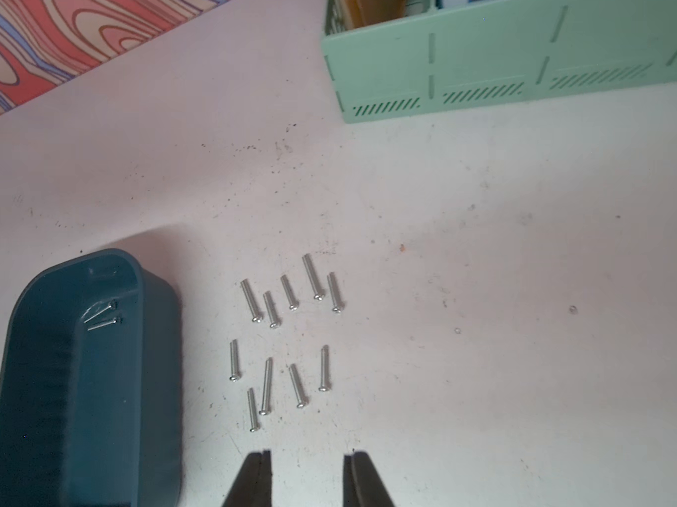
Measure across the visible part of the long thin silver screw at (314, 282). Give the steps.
Actual size ≈ 4.4 cm
Endpoints: (306, 254), (320, 300)
Size in pixels = sqrt((320 - 306)^2 + (300 - 254)^2) = 48 px
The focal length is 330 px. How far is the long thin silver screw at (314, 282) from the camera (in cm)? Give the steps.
Depth = focal length * actual size / size in pixels = 330 * 4.4 / 48 = 30.3 cm
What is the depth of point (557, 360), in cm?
23.7
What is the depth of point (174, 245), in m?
0.37
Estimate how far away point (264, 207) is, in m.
0.35
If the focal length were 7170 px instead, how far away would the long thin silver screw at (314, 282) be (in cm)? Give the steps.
Depth = focal length * actual size / size in pixels = 7170 * 4.4 / 48 = 657.3 cm
